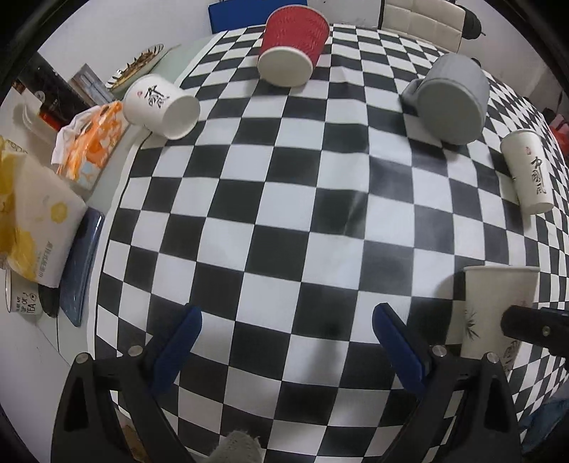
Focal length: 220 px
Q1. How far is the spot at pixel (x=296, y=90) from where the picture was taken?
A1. 21.0 centimetres

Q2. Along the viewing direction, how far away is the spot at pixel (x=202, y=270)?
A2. 17.1 centimetres

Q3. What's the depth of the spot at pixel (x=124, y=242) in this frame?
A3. 18.9 centimetres

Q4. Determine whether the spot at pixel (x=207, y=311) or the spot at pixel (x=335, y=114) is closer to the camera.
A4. the spot at pixel (x=207, y=311)

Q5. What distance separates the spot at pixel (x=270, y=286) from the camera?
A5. 16.2 centimetres

